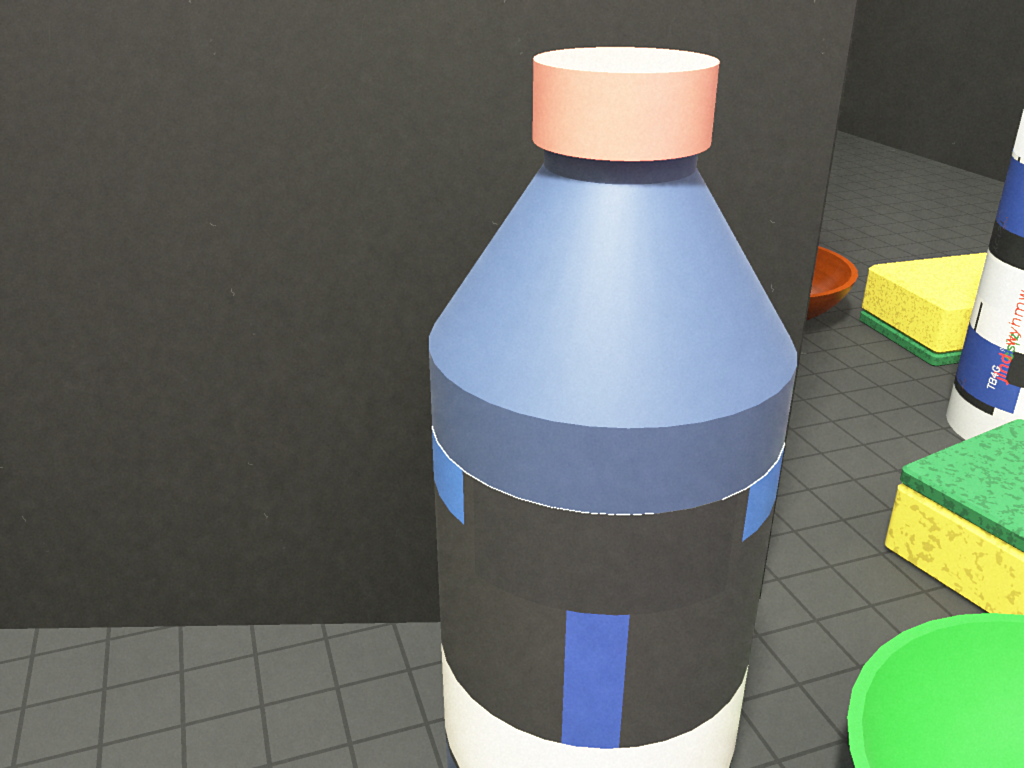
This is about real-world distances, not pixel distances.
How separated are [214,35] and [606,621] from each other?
0.470 feet

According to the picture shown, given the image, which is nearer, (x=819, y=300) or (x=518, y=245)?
(x=518, y=245)

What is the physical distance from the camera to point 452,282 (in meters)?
0.217

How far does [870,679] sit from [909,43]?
28.61 inches

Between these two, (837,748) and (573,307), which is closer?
(573,307)

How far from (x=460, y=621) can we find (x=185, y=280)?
0.345ft

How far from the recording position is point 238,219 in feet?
0.683

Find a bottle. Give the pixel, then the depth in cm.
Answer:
[606, 439], 14.1 cm

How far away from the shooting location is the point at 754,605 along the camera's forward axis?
17.7 centimetres

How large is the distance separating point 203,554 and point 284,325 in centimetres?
7.6

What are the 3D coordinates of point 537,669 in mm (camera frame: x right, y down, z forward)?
(5, 53, 166)

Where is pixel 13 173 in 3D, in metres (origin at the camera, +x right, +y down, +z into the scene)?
(-0.112, -0.047, 0.202)

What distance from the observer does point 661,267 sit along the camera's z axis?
5.62 inches

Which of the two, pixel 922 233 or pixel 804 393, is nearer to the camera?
pixel 804 393

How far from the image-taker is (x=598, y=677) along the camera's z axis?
16.4 cm

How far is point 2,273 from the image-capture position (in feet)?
0.698

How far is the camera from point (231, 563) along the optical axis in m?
0.253

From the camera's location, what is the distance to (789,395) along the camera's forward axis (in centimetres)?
15.8
